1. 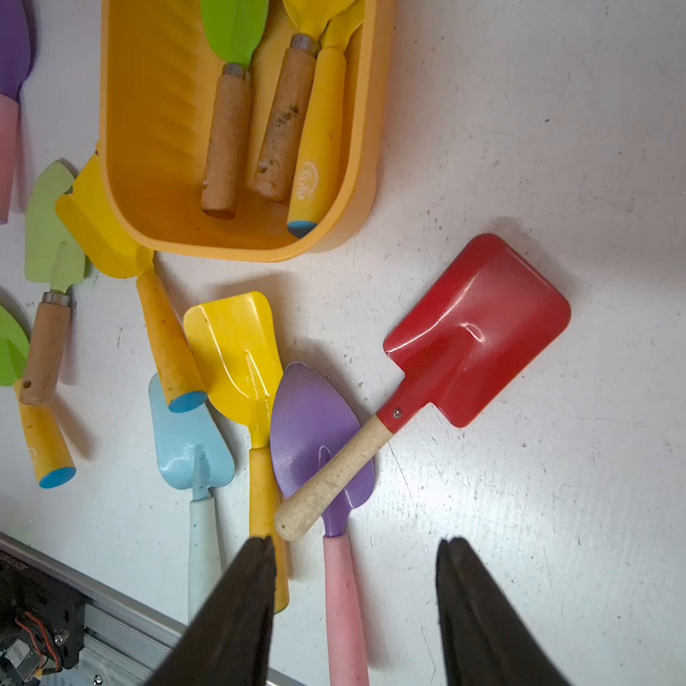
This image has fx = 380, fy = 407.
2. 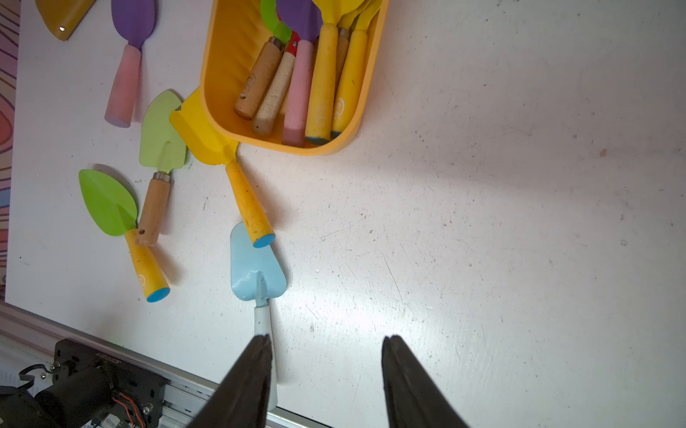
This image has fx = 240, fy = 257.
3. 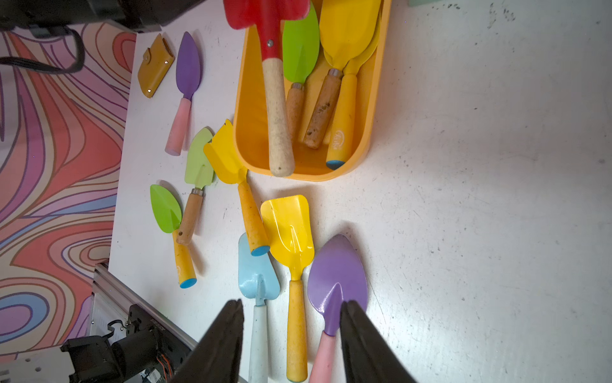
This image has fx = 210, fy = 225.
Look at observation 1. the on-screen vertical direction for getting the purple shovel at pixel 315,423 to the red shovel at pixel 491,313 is up
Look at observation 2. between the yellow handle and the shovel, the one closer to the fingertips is the yellow handle.
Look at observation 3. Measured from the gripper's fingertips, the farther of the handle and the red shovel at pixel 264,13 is the red shovel.
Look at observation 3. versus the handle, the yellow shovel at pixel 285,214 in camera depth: farther
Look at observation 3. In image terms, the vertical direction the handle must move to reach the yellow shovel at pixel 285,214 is down.
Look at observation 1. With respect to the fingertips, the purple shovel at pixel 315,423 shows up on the left side of the frame.
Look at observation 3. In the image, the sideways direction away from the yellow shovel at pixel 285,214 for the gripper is right.
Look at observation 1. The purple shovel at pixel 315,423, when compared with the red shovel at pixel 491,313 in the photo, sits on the left.
